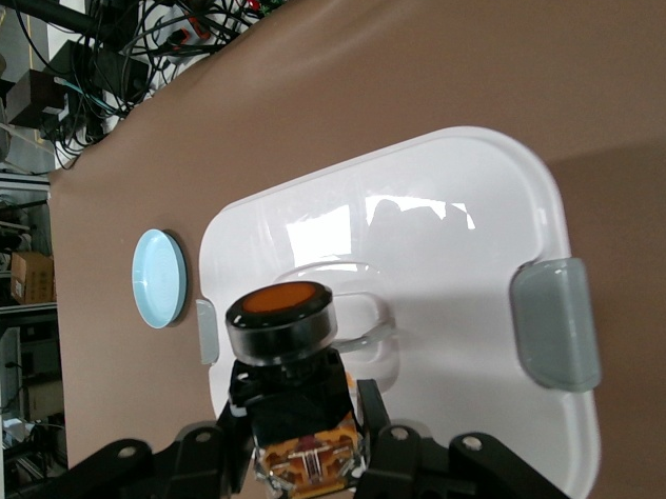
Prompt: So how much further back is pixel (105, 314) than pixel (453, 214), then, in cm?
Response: Estimated 73.7 cm.

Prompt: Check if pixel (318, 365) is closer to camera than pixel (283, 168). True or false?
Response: True

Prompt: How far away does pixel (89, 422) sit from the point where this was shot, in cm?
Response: It's roughly 105.8 cm from the lens.

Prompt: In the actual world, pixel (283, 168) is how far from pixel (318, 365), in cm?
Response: Roughly 45.8 cm.

